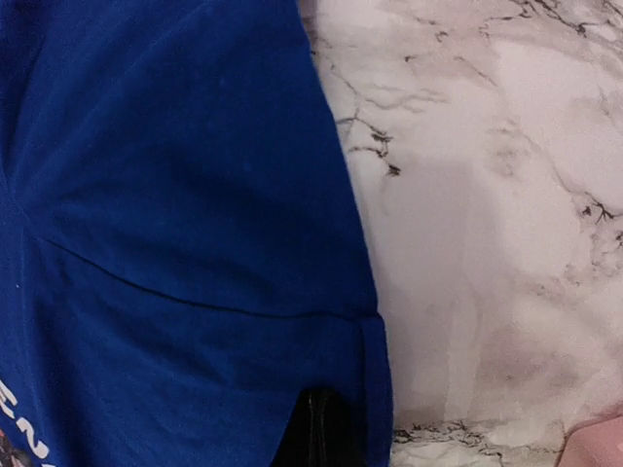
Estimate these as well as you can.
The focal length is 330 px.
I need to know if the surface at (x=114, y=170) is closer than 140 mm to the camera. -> Yes.
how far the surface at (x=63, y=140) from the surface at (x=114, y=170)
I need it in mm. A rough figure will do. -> Estimated: 33 mm.
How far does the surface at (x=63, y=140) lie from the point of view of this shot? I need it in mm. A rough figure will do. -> I'd say 99 mm.
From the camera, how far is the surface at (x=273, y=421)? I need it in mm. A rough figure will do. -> Close to 92 mm.
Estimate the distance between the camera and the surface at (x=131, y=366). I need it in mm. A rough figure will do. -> I'd estimate 100 mm.
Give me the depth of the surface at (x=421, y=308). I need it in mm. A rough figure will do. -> About 90 mm from the camera.
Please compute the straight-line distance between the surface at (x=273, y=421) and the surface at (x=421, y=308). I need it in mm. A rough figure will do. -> I get 57 mm.
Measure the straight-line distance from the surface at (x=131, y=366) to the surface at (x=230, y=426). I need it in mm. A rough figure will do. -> I get 41 mm.
